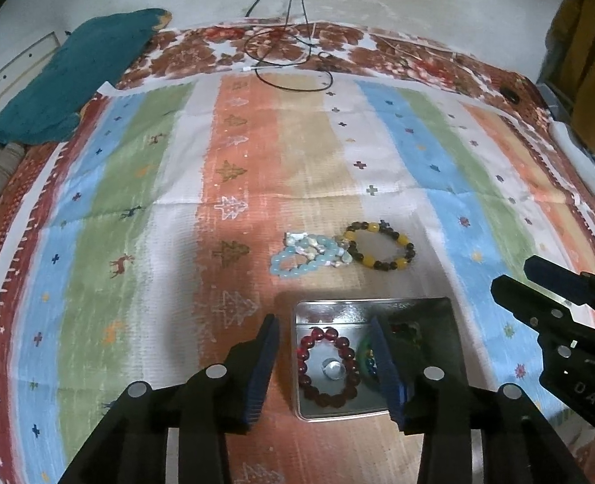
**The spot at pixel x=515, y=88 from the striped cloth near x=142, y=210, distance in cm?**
128.4

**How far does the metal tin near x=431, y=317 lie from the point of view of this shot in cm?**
22.8

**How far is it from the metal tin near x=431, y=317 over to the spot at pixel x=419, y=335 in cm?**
2.8

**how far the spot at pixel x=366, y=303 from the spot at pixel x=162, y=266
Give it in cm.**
21.6

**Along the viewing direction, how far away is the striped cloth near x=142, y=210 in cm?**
31.6

